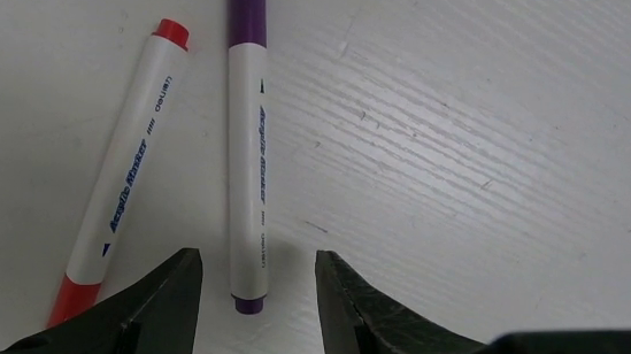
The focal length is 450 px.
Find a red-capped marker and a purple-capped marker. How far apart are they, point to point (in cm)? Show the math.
Red-capped marker: pixel (127, 186), depth ≈ 15.2 cm
Purple-capped marker: pixel (247, 146), depth ≈ 15.5 cm
Offset in the image plane ≈ 4.3 cm
Depth offset = 15.5 - 15.2 = 0.3 cm
Distance = sqrt(offset in the image plane^2 + depth offset^2) = sqrt(4.3^2 + 0.3^2) = 4.3 cm
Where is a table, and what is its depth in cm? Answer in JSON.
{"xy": [455, 101], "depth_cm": 16.5}
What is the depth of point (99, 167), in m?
0.155
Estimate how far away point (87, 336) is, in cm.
7.9
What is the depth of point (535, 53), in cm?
16.6
